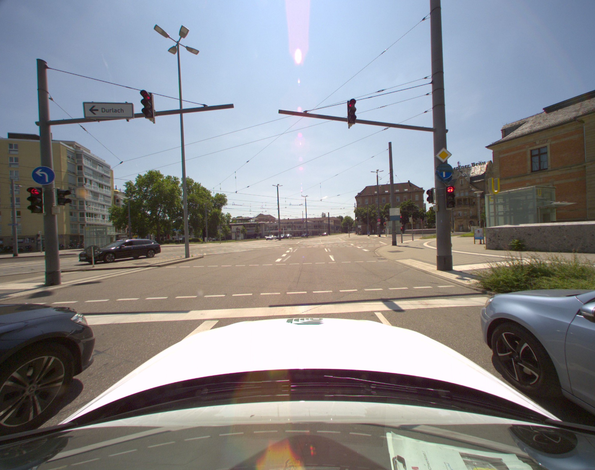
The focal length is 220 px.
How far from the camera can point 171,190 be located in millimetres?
56571

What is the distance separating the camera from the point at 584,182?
20821 mm

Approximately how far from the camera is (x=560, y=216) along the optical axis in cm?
2219

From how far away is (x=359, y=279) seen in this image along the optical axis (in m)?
7.38

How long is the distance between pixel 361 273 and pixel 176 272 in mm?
7675

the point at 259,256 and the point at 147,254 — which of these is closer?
the point at 259,256

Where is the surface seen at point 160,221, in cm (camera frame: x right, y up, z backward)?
(-3734, 308, -5891)

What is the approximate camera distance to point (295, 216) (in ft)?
185

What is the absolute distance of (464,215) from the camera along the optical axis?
77.5 m

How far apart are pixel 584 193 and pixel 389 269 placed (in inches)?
1025

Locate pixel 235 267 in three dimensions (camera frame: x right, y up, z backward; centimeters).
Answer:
(-329, -163, -1102)

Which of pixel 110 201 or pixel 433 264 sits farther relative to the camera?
pixel 110 201

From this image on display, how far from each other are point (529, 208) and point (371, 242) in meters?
14.7

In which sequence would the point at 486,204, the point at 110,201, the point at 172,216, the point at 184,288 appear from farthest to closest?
the point at 110,201 → the point at 172,216 → the point at 486,204 → the point at 184,288

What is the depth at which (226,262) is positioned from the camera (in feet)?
42.8

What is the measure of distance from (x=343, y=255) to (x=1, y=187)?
231 feet

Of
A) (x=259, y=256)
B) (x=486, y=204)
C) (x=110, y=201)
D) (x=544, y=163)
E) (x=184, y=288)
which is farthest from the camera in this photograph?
(x=110, y=201)

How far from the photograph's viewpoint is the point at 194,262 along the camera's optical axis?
518 inches

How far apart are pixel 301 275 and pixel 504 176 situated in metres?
30.5

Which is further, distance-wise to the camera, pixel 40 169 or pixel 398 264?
pixel 398 264

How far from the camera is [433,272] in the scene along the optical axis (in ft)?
27.2

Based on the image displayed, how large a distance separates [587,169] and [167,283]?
111 feet

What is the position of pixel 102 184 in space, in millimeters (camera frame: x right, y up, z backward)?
(-53271, 12996, -59625)
